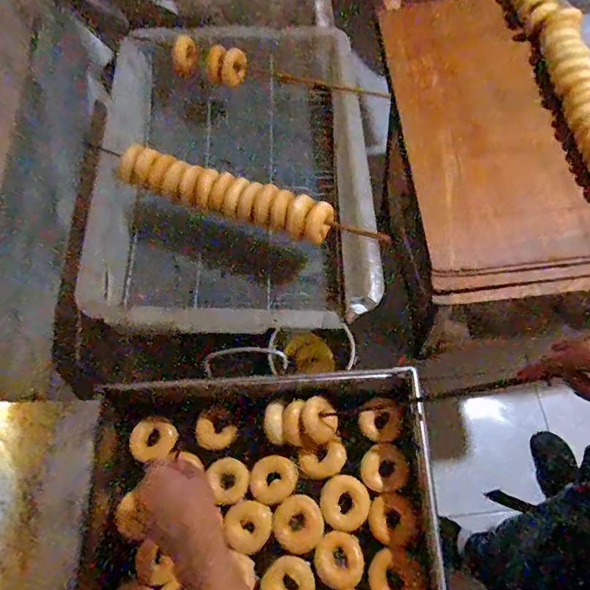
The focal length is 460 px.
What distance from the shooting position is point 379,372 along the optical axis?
644 mm

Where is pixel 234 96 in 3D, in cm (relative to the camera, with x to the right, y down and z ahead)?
(-12.0, -39.6, 92.9)

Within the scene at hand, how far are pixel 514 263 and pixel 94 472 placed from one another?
74.4 cm

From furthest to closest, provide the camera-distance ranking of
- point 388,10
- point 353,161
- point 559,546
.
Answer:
point 388,10
point 353,161
point 559,546

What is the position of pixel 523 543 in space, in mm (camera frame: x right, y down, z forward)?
(301, 328, 614)

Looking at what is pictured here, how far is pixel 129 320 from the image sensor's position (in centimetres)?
70.5

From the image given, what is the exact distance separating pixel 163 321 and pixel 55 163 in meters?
0.34

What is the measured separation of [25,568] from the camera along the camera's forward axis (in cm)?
59.2

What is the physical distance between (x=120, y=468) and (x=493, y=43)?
1065 millimetres

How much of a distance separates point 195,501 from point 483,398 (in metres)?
0.49

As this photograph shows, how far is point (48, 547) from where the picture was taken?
61.7 centimetres

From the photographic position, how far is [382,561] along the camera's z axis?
633 millimetres

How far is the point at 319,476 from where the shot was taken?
0.68 m

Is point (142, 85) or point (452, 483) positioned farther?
point (142, 85)

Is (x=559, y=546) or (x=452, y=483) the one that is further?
(x=452, y=483)

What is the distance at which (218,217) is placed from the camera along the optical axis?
2.579 ft

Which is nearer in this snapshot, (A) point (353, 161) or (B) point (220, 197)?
(B) point (220, 197)

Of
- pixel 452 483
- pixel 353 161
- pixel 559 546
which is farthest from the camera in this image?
pixel 353 161

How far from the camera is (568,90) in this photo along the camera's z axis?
0.86m

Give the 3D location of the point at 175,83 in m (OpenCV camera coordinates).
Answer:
(-0.239, -0.423, 0.930)

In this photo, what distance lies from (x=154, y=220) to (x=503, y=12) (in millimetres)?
828

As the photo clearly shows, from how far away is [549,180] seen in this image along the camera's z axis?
0.83m

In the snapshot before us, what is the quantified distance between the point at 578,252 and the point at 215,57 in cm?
75.3
